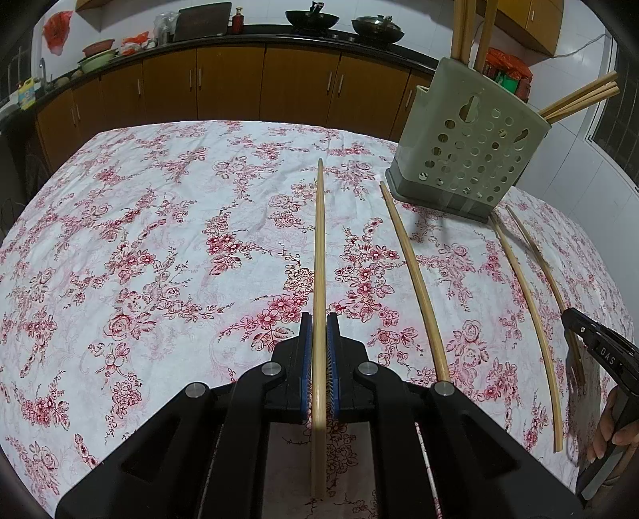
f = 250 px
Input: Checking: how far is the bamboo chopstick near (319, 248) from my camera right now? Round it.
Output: Approx. 17 cm
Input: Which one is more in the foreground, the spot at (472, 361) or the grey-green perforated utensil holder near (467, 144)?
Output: The spot at (472, 361)
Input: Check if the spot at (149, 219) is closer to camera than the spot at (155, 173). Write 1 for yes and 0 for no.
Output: 1
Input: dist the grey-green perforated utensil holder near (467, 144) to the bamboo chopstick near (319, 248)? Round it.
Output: Approx. 16 cm
